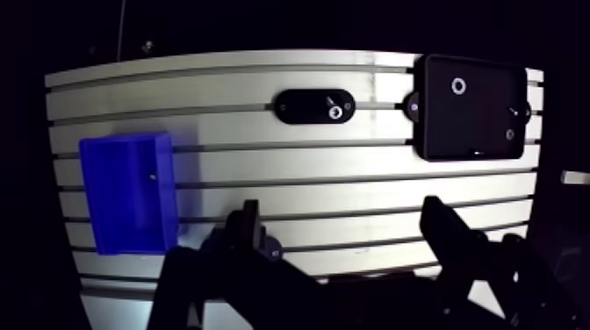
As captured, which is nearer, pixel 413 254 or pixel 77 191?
pixel 77 191

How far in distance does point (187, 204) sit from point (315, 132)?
19.8cm

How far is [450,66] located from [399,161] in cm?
15.9

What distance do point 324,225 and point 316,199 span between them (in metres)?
0.04

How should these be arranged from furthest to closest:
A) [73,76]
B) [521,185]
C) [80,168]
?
[521,185]
[80,168]
[73,76]

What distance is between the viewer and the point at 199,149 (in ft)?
1.44

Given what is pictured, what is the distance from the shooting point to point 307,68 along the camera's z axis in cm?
42.5

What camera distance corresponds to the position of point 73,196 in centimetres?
43.6

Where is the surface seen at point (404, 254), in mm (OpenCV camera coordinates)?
(189, 134, 485)

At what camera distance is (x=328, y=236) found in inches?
18.53

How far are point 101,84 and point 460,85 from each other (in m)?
0.51

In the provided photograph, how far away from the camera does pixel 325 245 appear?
480 mm

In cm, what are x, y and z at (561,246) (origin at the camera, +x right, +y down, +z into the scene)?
(166.1, 46.3, 145.3)

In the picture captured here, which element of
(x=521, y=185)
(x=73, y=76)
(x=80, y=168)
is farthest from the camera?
(x=521, y=185)

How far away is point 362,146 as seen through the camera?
446 millimetres

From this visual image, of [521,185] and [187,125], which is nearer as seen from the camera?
[187,125]

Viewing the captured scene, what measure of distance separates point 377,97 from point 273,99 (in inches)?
5.43

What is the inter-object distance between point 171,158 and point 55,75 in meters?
0.22

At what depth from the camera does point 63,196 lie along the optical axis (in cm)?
43.4

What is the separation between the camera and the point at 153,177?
43.0 centimetres

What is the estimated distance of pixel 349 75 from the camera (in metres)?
0.42

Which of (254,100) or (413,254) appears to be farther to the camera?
(413,254)

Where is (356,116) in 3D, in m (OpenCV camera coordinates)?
(0.097, -0.069, 0.435)
